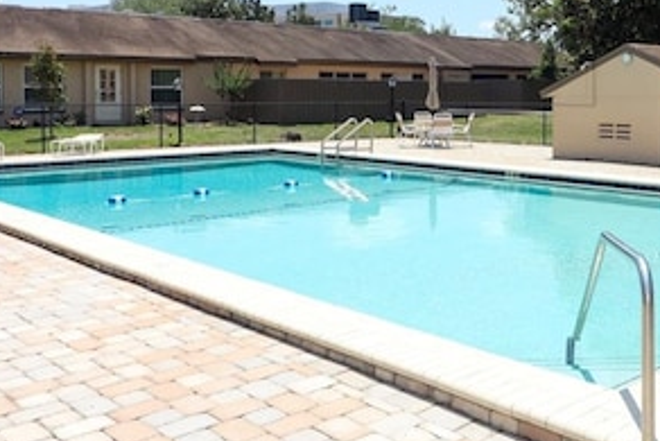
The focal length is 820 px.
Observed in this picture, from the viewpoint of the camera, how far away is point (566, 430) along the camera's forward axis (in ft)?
11.9

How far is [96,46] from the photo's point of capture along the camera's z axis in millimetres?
27511

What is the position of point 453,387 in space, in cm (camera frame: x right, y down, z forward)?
(64, 84, 423)

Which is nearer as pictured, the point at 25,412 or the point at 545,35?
the point at 25,412

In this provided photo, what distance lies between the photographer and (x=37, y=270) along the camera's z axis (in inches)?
312

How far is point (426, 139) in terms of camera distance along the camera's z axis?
21198 millimetres

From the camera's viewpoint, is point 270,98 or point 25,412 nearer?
point 25,412

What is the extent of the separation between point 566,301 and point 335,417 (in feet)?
13.8

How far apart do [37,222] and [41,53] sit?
1629cm

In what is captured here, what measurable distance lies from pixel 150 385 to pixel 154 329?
43.8 inches

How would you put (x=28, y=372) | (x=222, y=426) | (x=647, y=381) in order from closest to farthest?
1. (x=647, y=381)
2. (x=222, y=426)
3. (x=28, y=372)

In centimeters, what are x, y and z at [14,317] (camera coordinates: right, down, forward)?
(-216, 65, 639)

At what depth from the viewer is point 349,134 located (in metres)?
22.9

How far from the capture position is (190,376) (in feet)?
16.2

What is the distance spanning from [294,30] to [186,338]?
30.6m

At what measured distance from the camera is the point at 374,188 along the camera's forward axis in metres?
15.6

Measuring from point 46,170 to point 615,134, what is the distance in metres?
11.6

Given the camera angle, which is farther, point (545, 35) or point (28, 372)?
point (545, 35)

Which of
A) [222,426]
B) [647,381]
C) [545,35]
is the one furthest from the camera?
[545,35]

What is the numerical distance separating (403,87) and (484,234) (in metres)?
21.0

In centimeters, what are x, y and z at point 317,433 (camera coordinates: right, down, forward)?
(-3, 97, 403)

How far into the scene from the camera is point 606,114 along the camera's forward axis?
16.4 meters

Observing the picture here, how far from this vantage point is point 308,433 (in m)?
4.03
